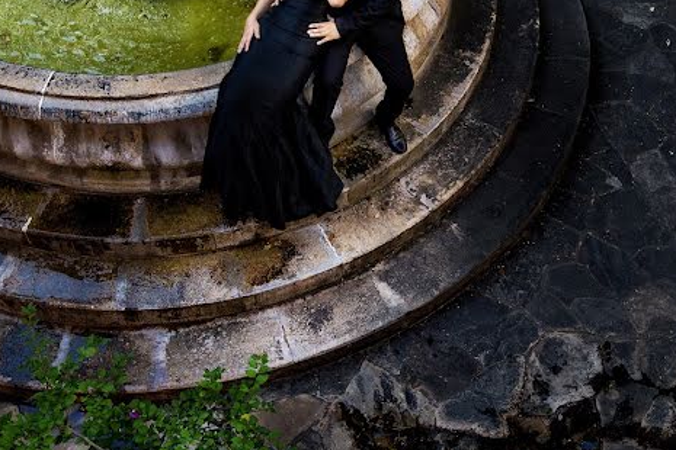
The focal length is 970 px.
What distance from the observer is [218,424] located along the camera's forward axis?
4198mm

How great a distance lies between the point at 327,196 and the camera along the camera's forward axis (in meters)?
5.33

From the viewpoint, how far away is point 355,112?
18.4 feet

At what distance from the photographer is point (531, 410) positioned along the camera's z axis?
5266 mm

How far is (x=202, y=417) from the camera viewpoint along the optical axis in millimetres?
4078

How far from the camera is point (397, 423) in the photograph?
527cm

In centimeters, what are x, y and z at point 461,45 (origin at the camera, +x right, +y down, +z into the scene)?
(81, -118, 624)

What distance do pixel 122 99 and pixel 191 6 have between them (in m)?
1.64

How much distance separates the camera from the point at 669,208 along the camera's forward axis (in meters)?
5.99

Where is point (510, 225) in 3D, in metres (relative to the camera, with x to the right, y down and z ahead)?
(1.05, 0.01, 5.79)

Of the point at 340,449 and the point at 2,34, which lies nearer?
the point at 340,449

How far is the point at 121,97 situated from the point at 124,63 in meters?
1.22

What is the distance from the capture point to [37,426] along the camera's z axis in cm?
395

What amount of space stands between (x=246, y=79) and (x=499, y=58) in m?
2.23

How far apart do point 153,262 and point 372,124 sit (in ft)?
4.93

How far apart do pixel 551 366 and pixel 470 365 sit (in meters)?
0.46

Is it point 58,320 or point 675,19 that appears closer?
point 58,320

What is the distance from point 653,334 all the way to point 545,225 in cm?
95

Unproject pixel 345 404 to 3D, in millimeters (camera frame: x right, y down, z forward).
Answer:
(47, 976, 5347)

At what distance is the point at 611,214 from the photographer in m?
5.99
